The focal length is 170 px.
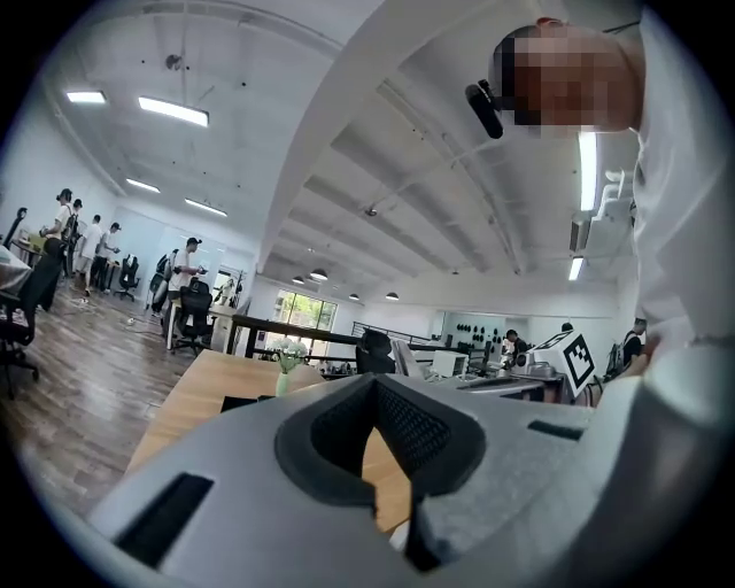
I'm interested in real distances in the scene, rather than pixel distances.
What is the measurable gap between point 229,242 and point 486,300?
787.5 centimetres

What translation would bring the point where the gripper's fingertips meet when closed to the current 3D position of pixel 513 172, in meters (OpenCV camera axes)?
(1.989, -1.686, 1.584)

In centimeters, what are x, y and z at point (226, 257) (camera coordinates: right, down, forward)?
(-419.7, -97.4, 423.0)

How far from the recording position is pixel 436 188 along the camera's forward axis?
104.91 inches

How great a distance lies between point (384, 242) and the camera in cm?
505.0

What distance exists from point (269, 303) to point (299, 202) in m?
3.50

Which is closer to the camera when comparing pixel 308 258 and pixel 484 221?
pixel 484 221

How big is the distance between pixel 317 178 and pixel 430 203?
230.7 cm

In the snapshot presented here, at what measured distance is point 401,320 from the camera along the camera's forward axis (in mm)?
5751

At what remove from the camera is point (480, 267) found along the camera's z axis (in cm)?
484.3

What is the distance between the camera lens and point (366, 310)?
19.807 feet

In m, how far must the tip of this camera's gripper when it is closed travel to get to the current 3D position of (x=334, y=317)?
5.86

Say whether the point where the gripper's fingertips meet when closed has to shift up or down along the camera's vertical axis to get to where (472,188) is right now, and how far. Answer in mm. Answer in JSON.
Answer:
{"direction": "up", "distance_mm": 1576}

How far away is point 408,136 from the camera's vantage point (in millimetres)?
1830

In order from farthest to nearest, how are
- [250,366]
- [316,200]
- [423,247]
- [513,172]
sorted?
1. [423,247]
2. [316,200]
3. [513,172]
4. [250,366]

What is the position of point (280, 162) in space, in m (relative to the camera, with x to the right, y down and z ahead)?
(-1.681, -2.447, 2.645)

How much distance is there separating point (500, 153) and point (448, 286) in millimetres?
4435

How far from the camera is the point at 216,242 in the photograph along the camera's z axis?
3.85 m

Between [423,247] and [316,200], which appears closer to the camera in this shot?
[316,200]

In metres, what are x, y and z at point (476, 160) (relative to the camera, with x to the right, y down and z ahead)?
(1.384, -1.697, 1.720)

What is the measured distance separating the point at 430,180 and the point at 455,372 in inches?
112.57

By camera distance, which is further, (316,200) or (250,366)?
(316,200)

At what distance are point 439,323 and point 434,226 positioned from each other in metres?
3.30

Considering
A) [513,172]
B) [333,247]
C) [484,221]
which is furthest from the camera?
[333,247]

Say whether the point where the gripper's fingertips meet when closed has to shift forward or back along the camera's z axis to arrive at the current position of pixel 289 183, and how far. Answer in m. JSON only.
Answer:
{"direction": "forward", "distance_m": 1.154}

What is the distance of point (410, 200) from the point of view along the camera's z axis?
2965mm

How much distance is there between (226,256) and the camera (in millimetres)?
4230
